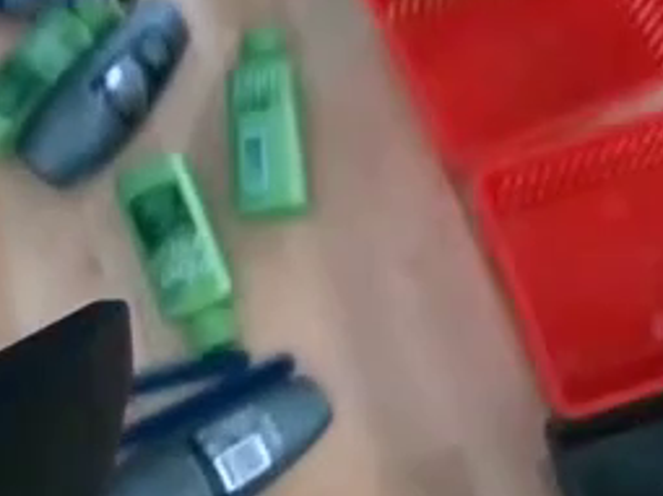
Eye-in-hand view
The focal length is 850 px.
Between the surface at (48, 463) and the surface at (458, 227), which is at greater depth?
Options: the surface at (48, 463) | the surface at (458, 227)
Answer:
the surface at (458, 227)
Distance of the surface at (188, 463) relative to the surface at (48, 463)?
Options: 0.180 metres | 0.070 metres | 0.112 metres | 0.287 metres
Answer:
0.287 metres
How far is the surface at (209, 162) from me, looking through this camera?
Options: 0.432 metres | 0.089 metres | 0.150 metres | 0.255 metres
Answer:
0.432 metres
what depth is the surface at (9, 53) at
Options: 0.136 metres | 0.423 metres | 0.240 metres | 0.747 metres
Answer:
0.423 metres
How far does the camera sit from the surface at (188, 463)?
Options: 0.186 metres | 0.361 metres
Answer:
0.361 metres
How far from the camera would you say the surface at (167, 307) is?
Options: 0.393 metres | 0.232 metres
Answer:
0.393 metres
